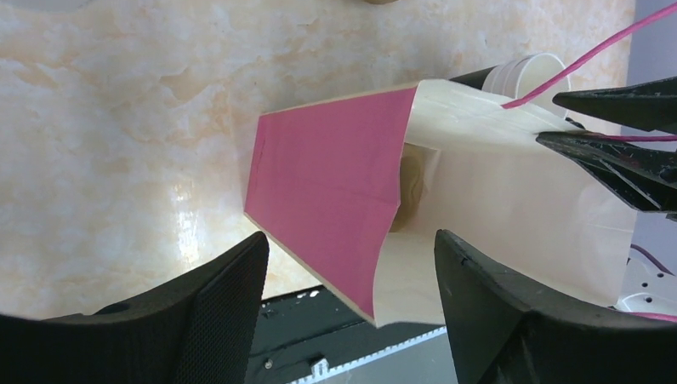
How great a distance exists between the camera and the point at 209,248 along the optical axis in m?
0.398

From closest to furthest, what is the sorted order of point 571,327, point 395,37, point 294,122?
1. point 571,327
2. point 294,122
3. point 395,37

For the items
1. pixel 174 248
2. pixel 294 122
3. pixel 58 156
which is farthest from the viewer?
pixel 174 248

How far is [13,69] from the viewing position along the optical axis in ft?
1.002

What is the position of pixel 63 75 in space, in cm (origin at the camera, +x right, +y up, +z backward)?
(-23.6, 10.0, -31.9)

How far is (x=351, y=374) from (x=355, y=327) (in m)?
0.070

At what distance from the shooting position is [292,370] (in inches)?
18.15

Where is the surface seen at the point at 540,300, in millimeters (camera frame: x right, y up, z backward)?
(44, -23, -78)

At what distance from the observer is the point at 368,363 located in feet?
1.690

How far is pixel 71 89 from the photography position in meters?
0.323

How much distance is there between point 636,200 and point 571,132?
5.8 centimetres

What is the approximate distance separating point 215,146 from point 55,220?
0.154 m

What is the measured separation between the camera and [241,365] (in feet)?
0.376

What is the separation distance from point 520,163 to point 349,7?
0.256 metres

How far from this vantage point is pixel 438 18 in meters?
0.473

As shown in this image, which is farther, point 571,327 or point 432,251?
point 432,251

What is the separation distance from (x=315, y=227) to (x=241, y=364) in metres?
0.119

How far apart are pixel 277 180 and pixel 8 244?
24.1 centimetres

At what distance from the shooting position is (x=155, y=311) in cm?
7.1

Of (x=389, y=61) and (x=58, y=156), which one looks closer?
(x=58, y=156)

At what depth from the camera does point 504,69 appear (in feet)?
1.250

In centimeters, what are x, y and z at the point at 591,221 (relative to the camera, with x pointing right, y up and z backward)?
(20.1, -2.4, -28.3)

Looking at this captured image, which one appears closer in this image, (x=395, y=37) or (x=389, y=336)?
(x=395, y=37)
